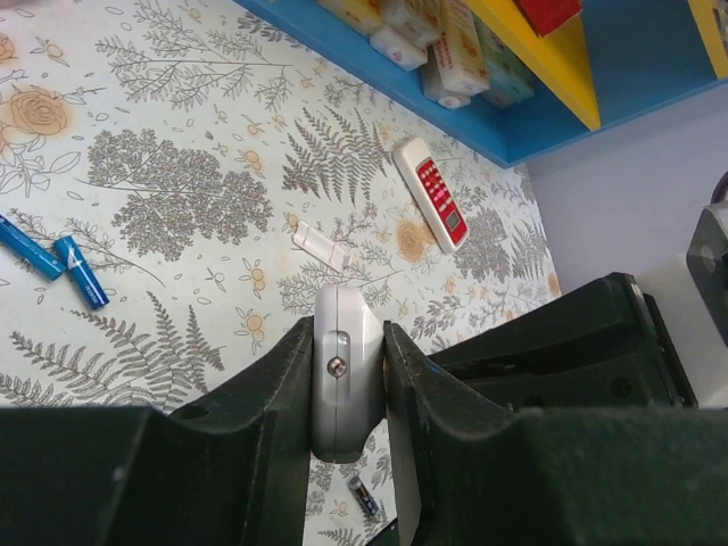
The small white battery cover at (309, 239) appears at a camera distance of 376 millimeters.
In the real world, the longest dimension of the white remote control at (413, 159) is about 131 millimeters.
